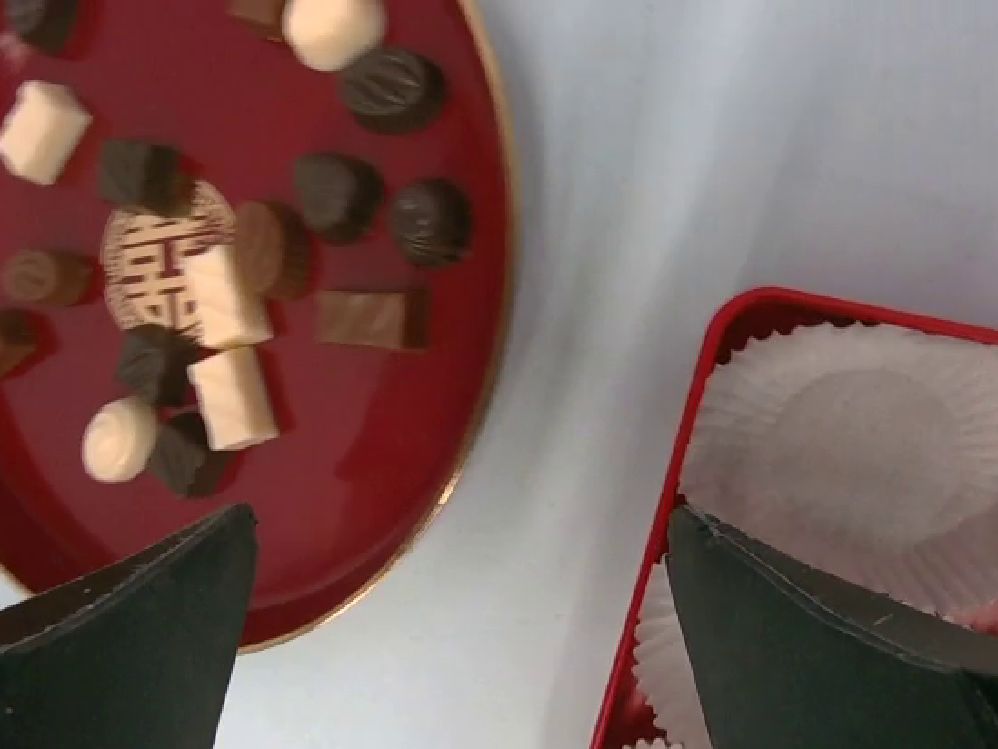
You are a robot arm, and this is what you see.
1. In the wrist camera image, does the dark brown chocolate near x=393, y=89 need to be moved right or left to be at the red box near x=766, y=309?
right
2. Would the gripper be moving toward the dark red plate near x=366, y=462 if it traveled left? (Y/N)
Y
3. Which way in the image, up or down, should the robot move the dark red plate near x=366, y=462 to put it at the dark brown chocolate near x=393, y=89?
up
